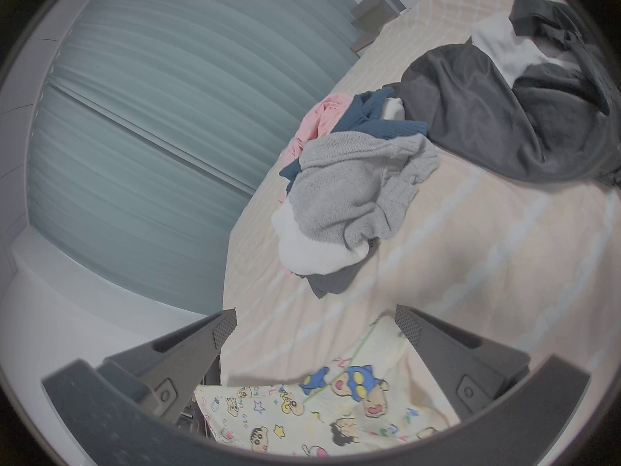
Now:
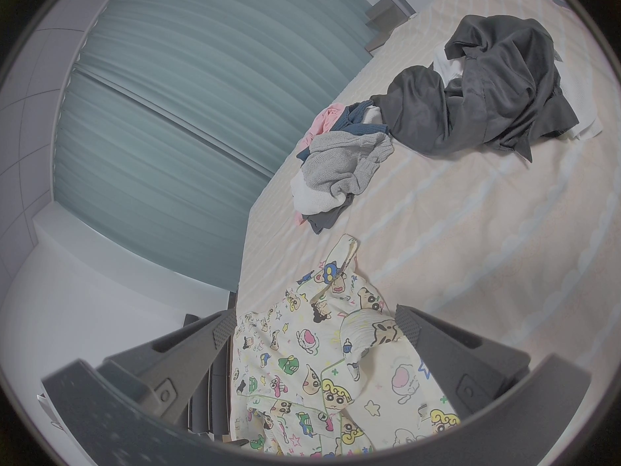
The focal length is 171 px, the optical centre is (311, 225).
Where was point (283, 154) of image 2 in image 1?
[265, 168]
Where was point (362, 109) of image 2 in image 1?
[381, 99]
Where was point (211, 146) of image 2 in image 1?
[183, 162]
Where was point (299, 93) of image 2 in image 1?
[281, 98]
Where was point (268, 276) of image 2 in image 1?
[253, 338]
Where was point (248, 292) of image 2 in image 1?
[232, 349]
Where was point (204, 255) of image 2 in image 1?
[186, 282]
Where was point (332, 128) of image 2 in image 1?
[336, 129]
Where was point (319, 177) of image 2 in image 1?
[322, 216]
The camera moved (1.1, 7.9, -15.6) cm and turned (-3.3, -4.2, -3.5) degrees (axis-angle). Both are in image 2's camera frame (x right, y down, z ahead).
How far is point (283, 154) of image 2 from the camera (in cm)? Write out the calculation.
Same point in image 1: (265, 168)
Lens distortion: small
Corrected for the turn = (265, 168) rotated by (3.3, 4.2, 3.5) degrees = (281, 156)
Shift in x = 281 - 283 = -2 px, too small to triangulate
Depth by eye: about 133.4 cm
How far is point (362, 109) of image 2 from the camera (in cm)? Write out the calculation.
Same point in image 1: (381, 99)
Lens distortion: too large to triangulate
Depth by eye: about 35.1 cm
